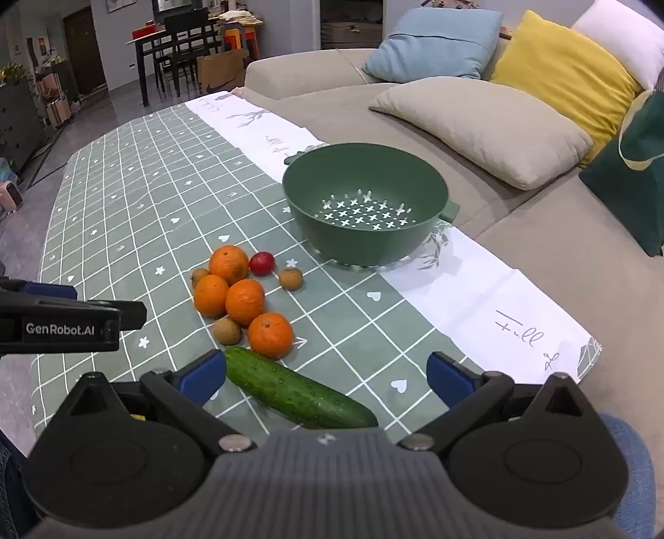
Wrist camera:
In camera coordinates, the beige sofa at pixel (x=539, y=257) has a depth of 37.1 centimetres.
The distance between the lens and the green colander at pixel (x=365, y=207) is 44.2 centimetres.
The depth of the cucumber at pixel (x=299, y=392) is 23.6 centimetres.
Given the spot at pixel (x=349, y=188) and the small red fruit at pixel (x=262, y=263), the farther one from the lens is the spot at pixel (x=349, y=188).
In this image, the depth of the spot at pixel (x=372, y=333) is roughly 31.0 centimetres.
Weighing the spot at pixel (x=455, y=321) against the spot at pixel (x=106, y=88) for camera distance, the nearer is the spot at pixel (x=455, y=321).
The camera is separated from the spot at pixel (x=288, y=61) by 89.6 centimetres.
The z-distance from the camera to the spot at pixel (x=204, y=257) is 38.1 centimetres.
